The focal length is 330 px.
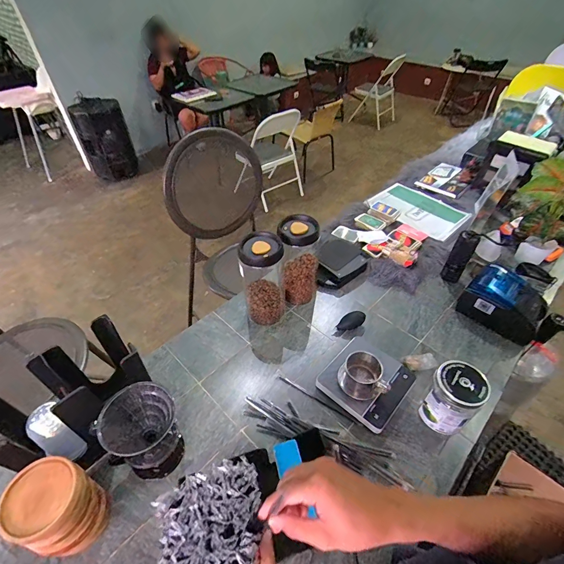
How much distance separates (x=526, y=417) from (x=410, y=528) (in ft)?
5.959

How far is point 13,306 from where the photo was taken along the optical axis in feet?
7.363

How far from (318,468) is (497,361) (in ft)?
2.081

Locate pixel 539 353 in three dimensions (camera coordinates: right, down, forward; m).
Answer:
(1.148, 0.318, 1.455)

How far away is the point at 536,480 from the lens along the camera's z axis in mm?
874

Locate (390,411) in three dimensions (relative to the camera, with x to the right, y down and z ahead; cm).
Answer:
(21.9, 26.1, 66.0)

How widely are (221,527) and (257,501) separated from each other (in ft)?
0.156

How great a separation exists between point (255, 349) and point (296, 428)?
0.218m

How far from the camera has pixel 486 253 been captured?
111.9cm

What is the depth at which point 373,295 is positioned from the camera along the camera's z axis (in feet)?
3.011

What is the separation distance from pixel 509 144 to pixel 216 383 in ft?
4.133

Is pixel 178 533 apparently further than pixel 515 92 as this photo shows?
No

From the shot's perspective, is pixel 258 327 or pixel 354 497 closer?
pixel 354 497

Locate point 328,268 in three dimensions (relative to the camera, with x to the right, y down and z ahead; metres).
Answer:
(0.133, -0.039, 0.934)

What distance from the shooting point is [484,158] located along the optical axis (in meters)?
1.232

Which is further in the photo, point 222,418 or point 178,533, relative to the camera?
point 222,418

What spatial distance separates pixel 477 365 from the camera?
77.6 cm

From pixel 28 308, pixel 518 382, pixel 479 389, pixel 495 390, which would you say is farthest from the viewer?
pixel 28 308

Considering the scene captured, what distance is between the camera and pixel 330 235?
1.070 meters

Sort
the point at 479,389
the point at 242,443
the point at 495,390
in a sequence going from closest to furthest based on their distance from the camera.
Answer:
the point at 479,389 < the point at 242,443 < the point at 495,390

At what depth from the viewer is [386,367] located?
0.715 m

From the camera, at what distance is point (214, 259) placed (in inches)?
50.57

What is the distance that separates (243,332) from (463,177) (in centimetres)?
113.2
